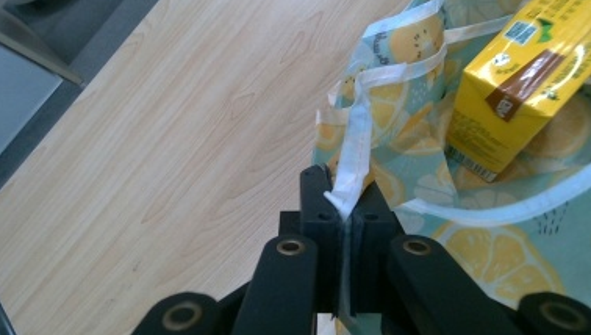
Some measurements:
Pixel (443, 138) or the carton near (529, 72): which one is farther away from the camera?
pixel (443, 138)

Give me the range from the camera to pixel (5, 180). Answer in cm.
122.3 cm

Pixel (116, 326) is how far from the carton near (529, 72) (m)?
0.337 m

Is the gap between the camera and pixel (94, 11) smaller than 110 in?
yep

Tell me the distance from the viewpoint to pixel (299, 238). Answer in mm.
77 mm

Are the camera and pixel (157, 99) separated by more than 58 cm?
nope

